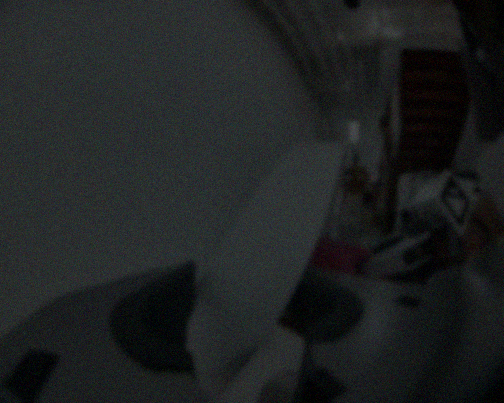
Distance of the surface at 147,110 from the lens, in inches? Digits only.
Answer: 12.6
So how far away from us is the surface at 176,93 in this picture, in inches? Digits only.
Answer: 14.9
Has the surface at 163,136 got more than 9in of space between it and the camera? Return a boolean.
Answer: true
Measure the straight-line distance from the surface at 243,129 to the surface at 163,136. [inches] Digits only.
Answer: 16.0
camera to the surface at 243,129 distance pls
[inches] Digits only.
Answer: 26.2
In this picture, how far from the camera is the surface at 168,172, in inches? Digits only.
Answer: 15.8
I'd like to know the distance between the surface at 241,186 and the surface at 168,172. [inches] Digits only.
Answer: 13.4
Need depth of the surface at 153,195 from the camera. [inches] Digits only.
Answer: 14.5
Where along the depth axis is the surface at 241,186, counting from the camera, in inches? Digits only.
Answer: 26.4
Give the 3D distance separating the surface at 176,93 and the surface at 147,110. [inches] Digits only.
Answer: 5.1
